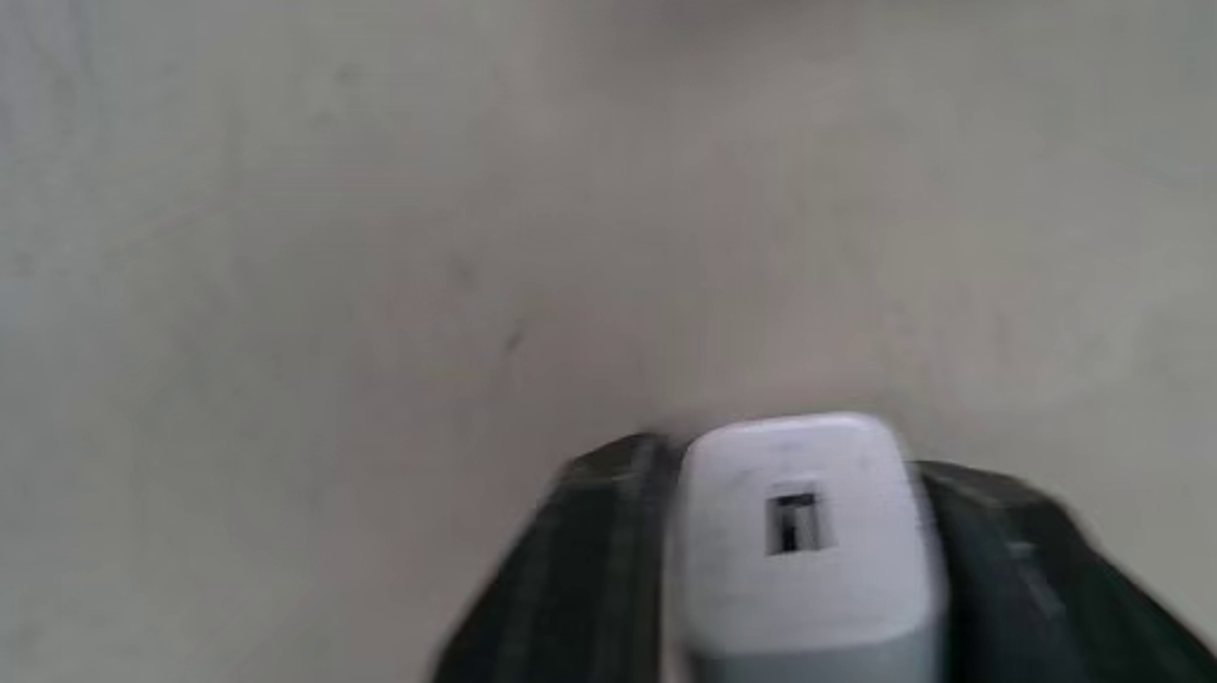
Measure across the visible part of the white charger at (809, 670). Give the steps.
Physical span: about 2.2 cm
Edge pixels: (688, 670), (939, 670)
Span in pixels = 939 - 688 = 251 px
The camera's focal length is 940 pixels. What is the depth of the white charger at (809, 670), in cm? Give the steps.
Depth = focal length * physical span / span in pixels = 940 * 2.2 / 251 = 8.2 cm
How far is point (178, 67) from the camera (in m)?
0.088
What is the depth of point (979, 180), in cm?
10.2
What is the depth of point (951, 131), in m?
0.098
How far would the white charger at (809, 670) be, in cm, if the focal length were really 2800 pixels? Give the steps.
Depth = focal length * physical span / span in pixels = 2800 * 2.2 / 251 = 24.5 cm
